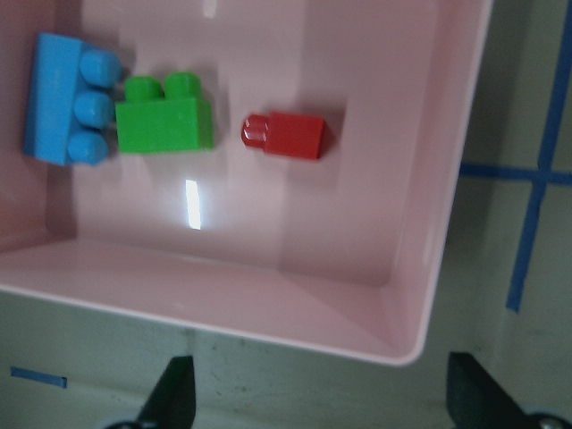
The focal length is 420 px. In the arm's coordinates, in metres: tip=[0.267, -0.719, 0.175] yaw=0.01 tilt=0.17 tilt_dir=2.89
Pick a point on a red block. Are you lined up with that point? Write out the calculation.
Red block: at (287, 134)
Going straight down, the gripper lands at: (339, 271)
Offset right in the picture: about -0.033 m
Offset up in the picture: about 0.105 m
Picture right, in the arm's axes = (cos(yaw), sin(yaw)) = (cos(0.01), sin(0.01)) = (1.000, 0.010)
Picture up, in the arm's axes = (-sin(yaw), cos(yaw)) = (-0.010, 1.000)
Move = offset right * picture right + offset up * picture up = -0.033 * (1.000, 0.010) + 0.105 * (-0.010, 1.000) = (-0.034, 0.105) m
Goal = tip + move = (0.267, -0.719) + (-0.034, 0.105) = (0.233, -0.614) m
Distance to move = sqrt((-0.034)^2 + 0.105^2) = 0.110 m
Lined up (within 0.02 m)? 0.110 >= 0.02, so no
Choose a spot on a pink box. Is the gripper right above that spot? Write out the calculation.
Pink box: at (235, 240)
Going straight down, the gripper lands at: (339, 271)
Offset right in the picture: about -0.085 m
Offset up in the picture: about 0.026 m
Picture right, in the arm's axes = (cos(yaw), sin(yaw)) = (cos(0.01), sin(0.01)) = (1.000, 0.010)
Picture up, in the arm's axes = (-sin(yaw), cos(yaw)) = (-0.010, 1.000)
Move = offset right * picture right + offset up * picture up = -0.085 * (1.000, 0.010) + 0.026 * (-0.010, 1.000) = (-0.085, 0.025) m
Goal = tip + move = (0.267, -0.719) + (-0.085, 0.025) = (0.182, -0.694) m
Distance to move = sqrt((-0.085)^2 + 0.025^2) = 0.089 m
Lined up (within 0.02 m)? 0.089 >= 0.02, so no
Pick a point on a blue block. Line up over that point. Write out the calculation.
Blue block: at (70, 107)
Going straight down, the gripper lands at: (339, 271)
Offset right in the picture: about -0.200 m
Offset up in the picture: about 0.133 m
Picture right, in the arm's axes = (cos(yaw), sin(yaw)) = (cos(0.01), sin(0.01)) = (1.000, 0.010)
Picture up, in the arm's axes = (-sin(yaw), cos(yaw)) = (-0.010, 1.000)
Move = offset right * picture right + offset up * picture up = -0.200 * (1.000, 0.010) + 0.133 * (-0.010, 1.000) = (-0.201, 0.131) m
Goal = tip + move = (0.267, -0.719) + (-0.201, 0.131) = (0.066, -0.588) m
Distance to move = sqrt((-0.201)^2 + 0.131^2) = 0.240 m
Lined up before moving (within 0.02 m)? 0.240 >= 0.02, so no
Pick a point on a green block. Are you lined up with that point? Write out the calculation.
Green block: at (157, 122)
Going straight down, the gripper lands at: (339, 271)
Offset right in the picture: about -0.128 m
Offset up in the picture: about 0.118 m
Picture right, in the arm's axes = (cos(yaw), sin(yaw)) = (cos(0.01), sin(0.01)) = (1.000, 0.010)
Picture up, in the arm's axes = (-sin(yaw), cos(yaw)) = (-0.010, 1.000)
Move = offset right * picture right + offset up * picture up = -0.128 * (1.000, 0.010) + 0.118 * (-0.010, 1.000) = (-0.129, 0.117) m
Goal = tip + move = (0.267, -0.719) + (-0.129, 0.117) = (0.138, -0.602) m
Distance to move = sqrt((-0.129)^2 + 0.117^2) = 0.174 m
Lined up (within 0.02 m)? 0.174 >= 0.02, so no
